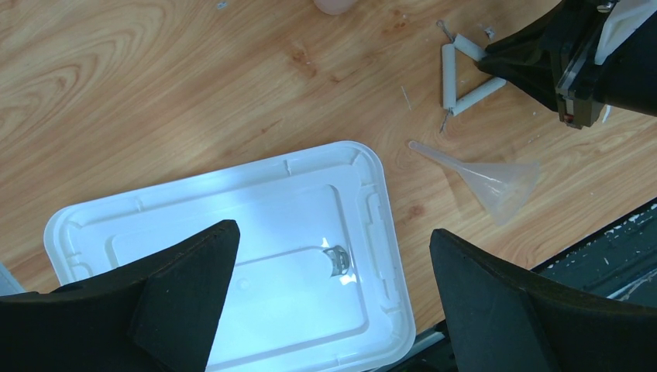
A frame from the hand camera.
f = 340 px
- Is the white lid located at the right of the gripper, in this picture? Format: JSON
- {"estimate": false}
- Looking at this photo, what's the depth of the white lid (millimetres)? A rough figure will do. Format: JSON
- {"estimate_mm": 323}
